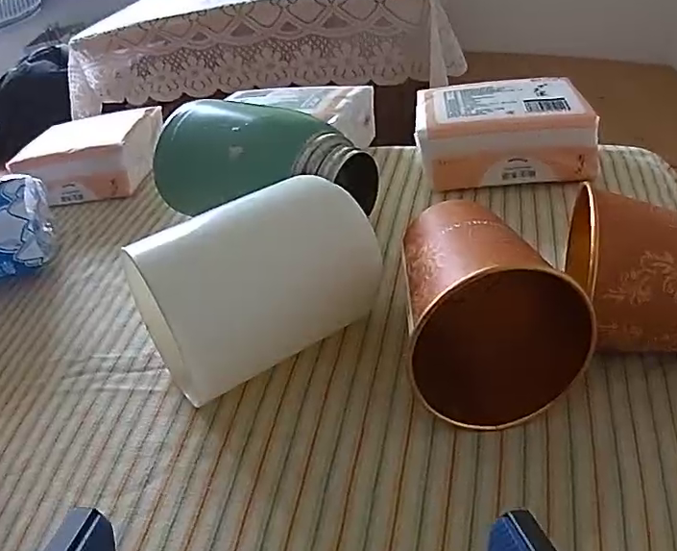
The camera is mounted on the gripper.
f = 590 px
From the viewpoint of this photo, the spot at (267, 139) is 30.4 cm away.
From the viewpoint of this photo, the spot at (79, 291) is 33.9 cm away.
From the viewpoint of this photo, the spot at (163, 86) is 110.0 cm away.
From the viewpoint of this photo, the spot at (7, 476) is 23.0 cm away.
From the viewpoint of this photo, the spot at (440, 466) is 21.7 cm away.
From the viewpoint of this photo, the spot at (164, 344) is 26.5 cm away.
